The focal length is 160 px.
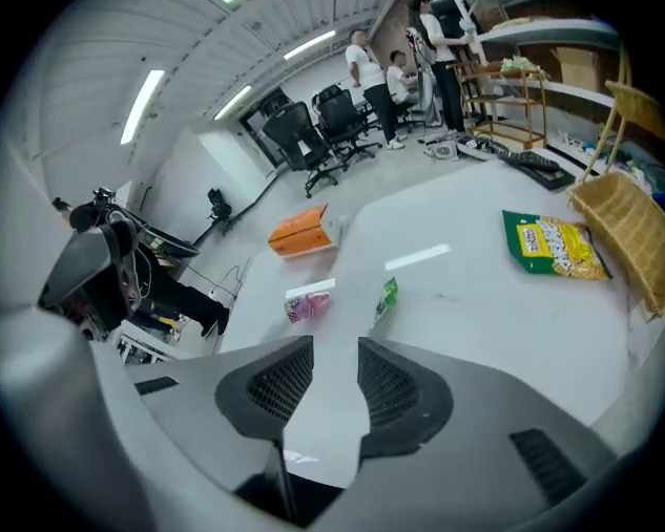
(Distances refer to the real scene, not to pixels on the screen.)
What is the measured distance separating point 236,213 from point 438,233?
4.704 metres

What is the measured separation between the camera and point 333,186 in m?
1.801

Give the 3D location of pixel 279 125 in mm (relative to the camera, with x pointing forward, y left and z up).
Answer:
(1233, 538, 1428)

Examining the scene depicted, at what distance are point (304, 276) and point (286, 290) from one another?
50 millimetres

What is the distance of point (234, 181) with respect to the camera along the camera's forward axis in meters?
3.246

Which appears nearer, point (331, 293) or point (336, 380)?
point (336, 380)

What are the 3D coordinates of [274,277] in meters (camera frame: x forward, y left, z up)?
(0.382, 0.144, -0.029)

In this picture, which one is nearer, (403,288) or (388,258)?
(403,288)

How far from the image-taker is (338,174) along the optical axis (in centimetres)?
196.2

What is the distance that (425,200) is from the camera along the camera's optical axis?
0.289 meters

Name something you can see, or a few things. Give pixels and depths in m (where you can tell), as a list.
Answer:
- green-wrapped candy [386,300]: 0.201 m
- wicker basket [631,237]
- yellow-green snack packet [552,247]
- pink-wrapped candy [308,304]: 0.253 m

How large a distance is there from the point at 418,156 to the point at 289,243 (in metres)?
1.698

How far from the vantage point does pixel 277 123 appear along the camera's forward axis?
1.210 meters

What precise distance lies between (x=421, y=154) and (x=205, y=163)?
14.754ft

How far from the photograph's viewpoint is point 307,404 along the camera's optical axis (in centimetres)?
17.1

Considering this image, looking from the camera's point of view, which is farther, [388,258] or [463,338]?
[388,258]

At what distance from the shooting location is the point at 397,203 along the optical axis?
32.9 centimetres

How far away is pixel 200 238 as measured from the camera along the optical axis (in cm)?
414.0
